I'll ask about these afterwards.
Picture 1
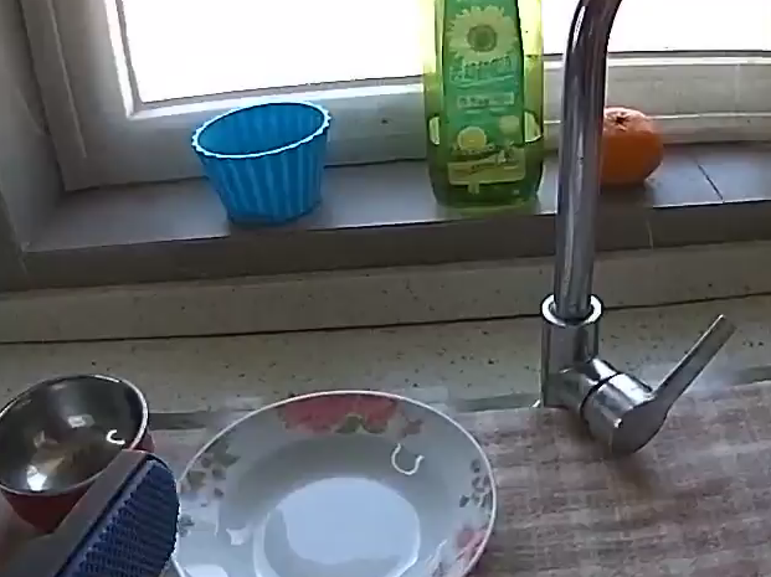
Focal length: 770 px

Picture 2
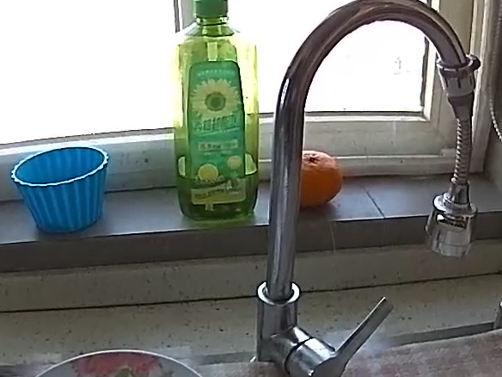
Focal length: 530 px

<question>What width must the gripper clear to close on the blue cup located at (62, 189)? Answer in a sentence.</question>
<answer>From the image, the width of the blue cup located at (62, 189) is estimated at 9.9 cm.</answer>
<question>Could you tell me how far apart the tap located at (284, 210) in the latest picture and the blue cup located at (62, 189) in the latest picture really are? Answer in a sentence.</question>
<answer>The distance from the tap located at (284, 210) in the latest picture to the blue cup located at (62, 189) in the latest picture is 26.3 cm.</answer>
